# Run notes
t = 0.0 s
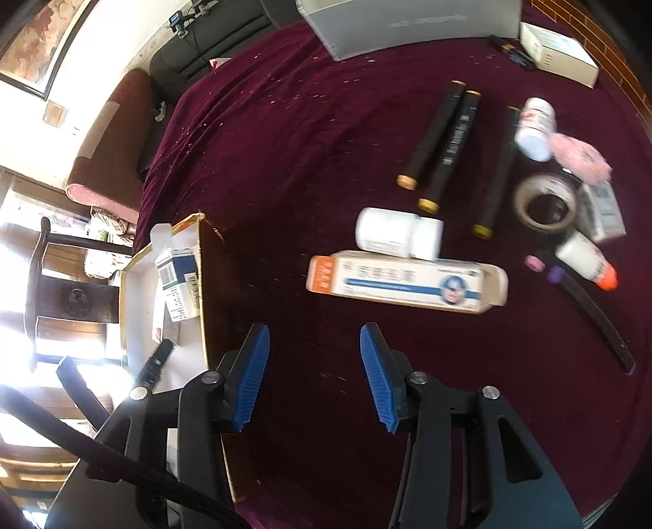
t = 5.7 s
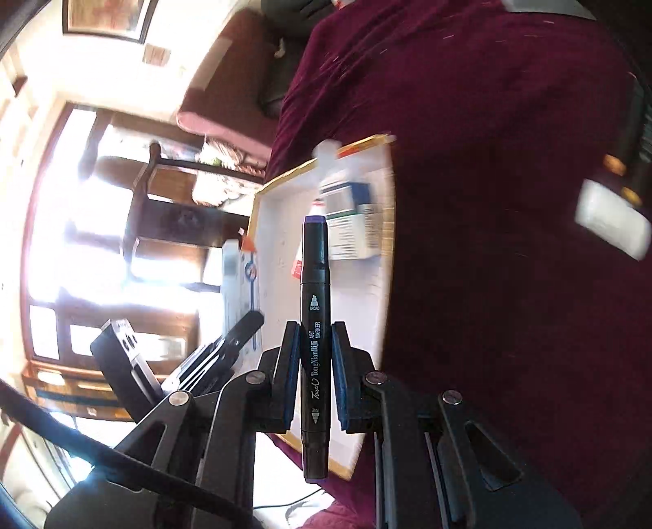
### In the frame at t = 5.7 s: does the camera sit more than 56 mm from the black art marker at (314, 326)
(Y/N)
Y

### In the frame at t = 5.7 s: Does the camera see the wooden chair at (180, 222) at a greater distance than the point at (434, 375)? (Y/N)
Y

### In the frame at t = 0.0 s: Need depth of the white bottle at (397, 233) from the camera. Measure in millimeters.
About 157 mm

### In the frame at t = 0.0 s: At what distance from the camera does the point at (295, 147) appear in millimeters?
About 253 mm

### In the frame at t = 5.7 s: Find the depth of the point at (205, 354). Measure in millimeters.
About 222 mm

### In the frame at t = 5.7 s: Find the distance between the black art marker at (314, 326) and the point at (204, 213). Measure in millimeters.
About 662 mm

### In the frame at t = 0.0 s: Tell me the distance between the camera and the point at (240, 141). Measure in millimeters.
About 302 mm

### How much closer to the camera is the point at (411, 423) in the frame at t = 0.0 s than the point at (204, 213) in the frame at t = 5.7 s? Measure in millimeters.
599 mm

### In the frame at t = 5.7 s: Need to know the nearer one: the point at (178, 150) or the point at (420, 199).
The point at (420, 199)

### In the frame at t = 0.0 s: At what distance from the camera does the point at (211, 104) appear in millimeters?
About 372 mm

